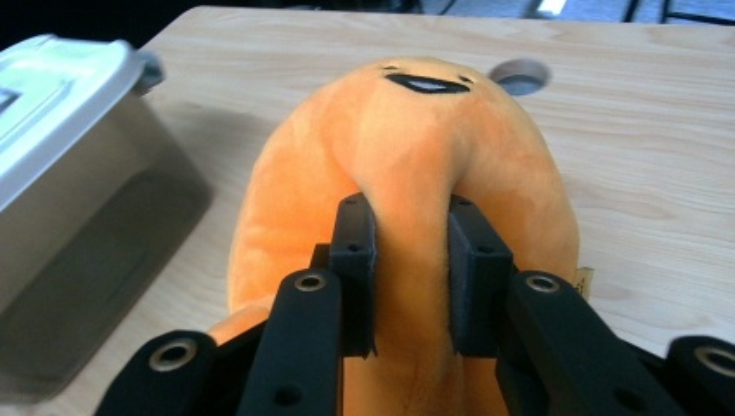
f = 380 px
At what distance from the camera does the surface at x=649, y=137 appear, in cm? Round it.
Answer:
Depth: 25 centimetres.
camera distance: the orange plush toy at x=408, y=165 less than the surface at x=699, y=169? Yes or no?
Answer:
yes
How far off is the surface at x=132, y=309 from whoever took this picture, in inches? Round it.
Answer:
Roughly 11 inches from the viewpoint.
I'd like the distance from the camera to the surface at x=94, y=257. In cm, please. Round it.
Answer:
The surface at x=94, y=257 sits about 33 centimetres away.
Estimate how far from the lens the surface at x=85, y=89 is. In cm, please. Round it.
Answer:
21 centimetres, roughly.
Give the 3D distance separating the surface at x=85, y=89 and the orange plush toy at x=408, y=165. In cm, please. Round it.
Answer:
About 22 centimetres, straight-line.
